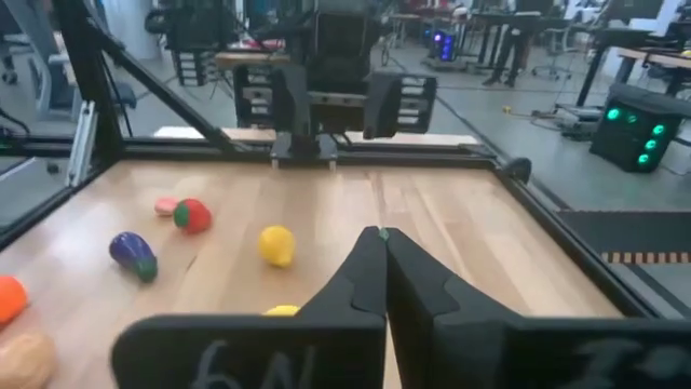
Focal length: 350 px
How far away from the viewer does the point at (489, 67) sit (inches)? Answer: around 193.0 inches
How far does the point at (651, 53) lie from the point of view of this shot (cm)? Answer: around 275.3 centimetres
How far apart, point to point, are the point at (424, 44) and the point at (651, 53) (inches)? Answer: around 107.2 inches
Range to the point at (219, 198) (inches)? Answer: around 21.8 inches
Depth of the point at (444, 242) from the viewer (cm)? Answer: around 48.0 centimetres
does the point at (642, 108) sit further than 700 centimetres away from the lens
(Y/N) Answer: N
